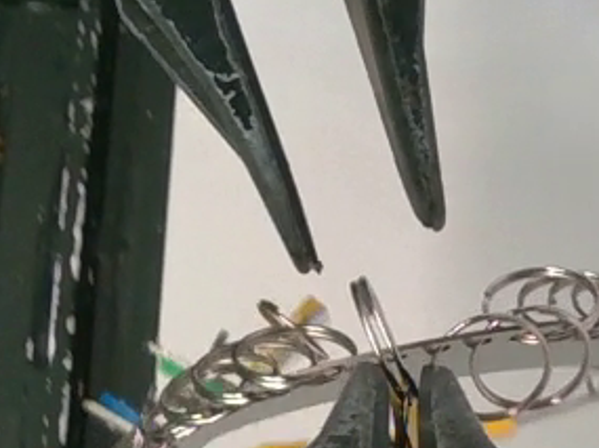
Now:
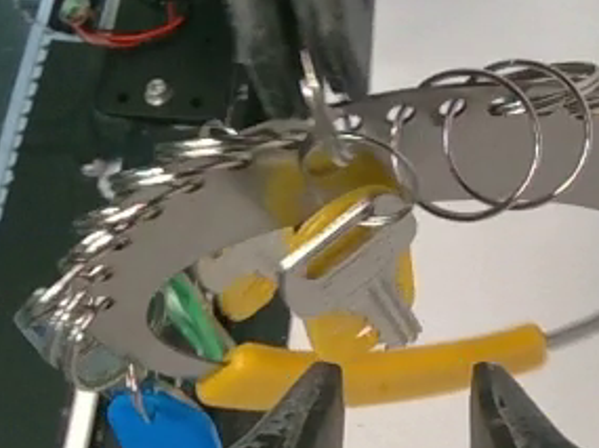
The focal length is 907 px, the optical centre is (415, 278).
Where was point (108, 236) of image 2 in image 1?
moved
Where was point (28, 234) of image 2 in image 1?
out of view
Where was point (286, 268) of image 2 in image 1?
moved
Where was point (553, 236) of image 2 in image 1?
hidden
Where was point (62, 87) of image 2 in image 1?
out of view
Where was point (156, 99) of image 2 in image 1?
out of view
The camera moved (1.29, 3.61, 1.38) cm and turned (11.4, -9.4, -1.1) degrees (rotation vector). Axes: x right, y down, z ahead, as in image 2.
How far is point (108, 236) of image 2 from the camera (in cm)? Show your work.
In image 1: it moved, so can't triangulate
Estimated depth ≈ 13.8 cm
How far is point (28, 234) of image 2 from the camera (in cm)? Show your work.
In image 1: out of view, so can't triangulate
Estimated depth ≈ 46.6 cm
